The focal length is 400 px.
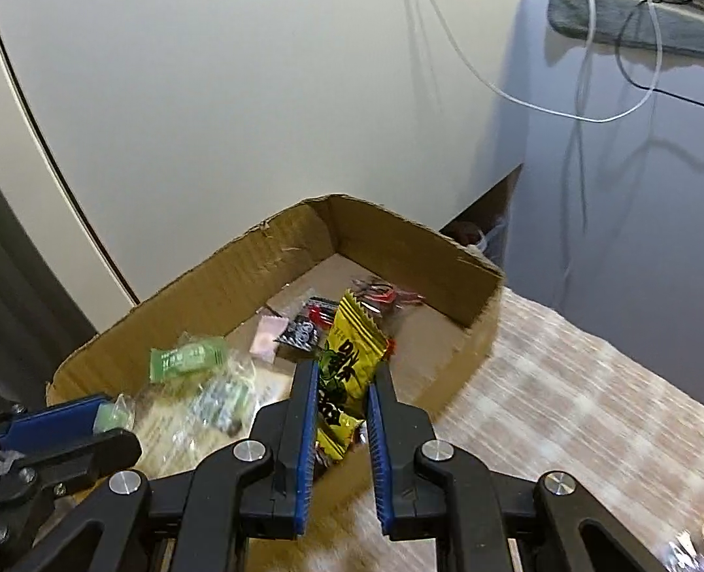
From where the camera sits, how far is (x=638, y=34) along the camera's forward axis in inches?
13.83

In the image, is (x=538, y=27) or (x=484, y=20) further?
(x=538, y=27)

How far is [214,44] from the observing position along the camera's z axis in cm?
24.3

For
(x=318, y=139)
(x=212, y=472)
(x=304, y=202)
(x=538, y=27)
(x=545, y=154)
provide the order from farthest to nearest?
(x=545, y=154) > (x=538, y=27) > (x=318, y=139) > (x=304, y=202) > (x=212, y=472)

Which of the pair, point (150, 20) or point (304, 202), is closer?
point (150, 20)

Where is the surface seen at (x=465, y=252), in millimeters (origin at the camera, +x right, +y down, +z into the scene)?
(68, -20, 235)

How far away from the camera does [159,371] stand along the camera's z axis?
21.0 cm

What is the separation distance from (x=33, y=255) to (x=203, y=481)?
247 mm

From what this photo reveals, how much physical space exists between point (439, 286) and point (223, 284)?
0.154 metres

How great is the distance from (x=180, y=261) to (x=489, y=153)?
0.469m

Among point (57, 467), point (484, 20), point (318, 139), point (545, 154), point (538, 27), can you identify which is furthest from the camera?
point (545, 154)

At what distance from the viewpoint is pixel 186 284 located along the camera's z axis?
266 millimetres

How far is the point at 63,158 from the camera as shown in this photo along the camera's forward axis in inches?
8.19

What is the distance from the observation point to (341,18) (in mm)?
300

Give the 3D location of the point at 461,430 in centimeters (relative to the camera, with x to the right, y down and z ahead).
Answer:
(6.5, 8.5, 22.1)

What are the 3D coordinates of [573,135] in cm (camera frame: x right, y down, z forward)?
(35.9, -23.8, 54.5)

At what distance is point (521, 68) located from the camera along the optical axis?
0.521 meters

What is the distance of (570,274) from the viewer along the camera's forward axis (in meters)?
0.706

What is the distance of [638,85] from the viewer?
398mm

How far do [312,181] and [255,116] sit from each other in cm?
9.0

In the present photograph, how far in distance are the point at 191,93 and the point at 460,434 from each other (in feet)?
0.952

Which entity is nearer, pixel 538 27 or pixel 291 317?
pixel 291 317

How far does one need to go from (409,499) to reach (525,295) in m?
0.850
